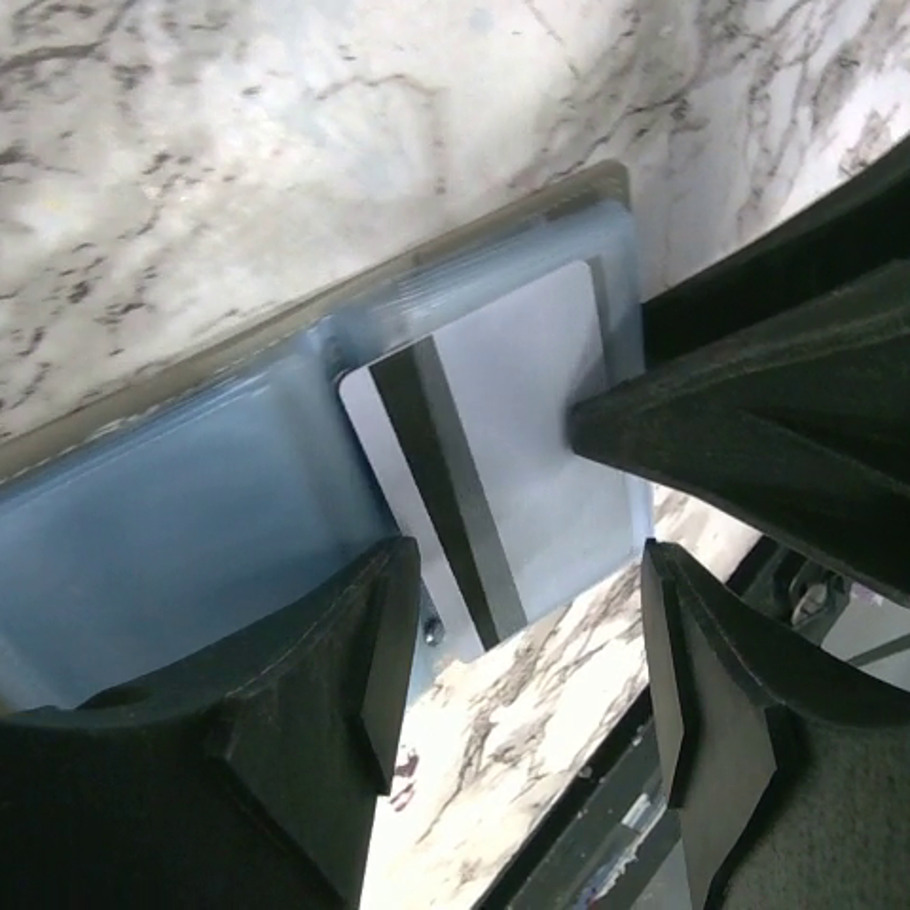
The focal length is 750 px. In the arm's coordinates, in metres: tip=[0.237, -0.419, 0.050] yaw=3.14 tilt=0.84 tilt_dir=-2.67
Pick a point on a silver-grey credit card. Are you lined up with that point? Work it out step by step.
Silver-grey credit card: at (503, 457)
Where the gripper would land if lowered vertically: (478, 525)
Offset right in the image ≈ 0.006 m
Offset up in the image ≈ 0.015 m
Image right, in the arm's axes = (cos(yaw), sin(yaw)) = (cos(3.14), sin(3.14)) = (-1.000, 0.002)
Image up, in the arm's axes = (-sin(yaw), cos(yaw)) = (-0.002, -1.000)
Move = offset right · image right + offset up · image up = 0.006 · (-1.000, 0.002) + 0.015 · (-0.002, -1.000) = (-0.006, -0.015) m
Target = tip + move = (0.237, -0.419) + (-0.006, -0.015) = (0.231, -0.434) m
Length of the move = √((-0.006)² + (-0.015)²) = 0.016 m
Lined up (within 0.02 m)? 0.016 < 0.02, so yes
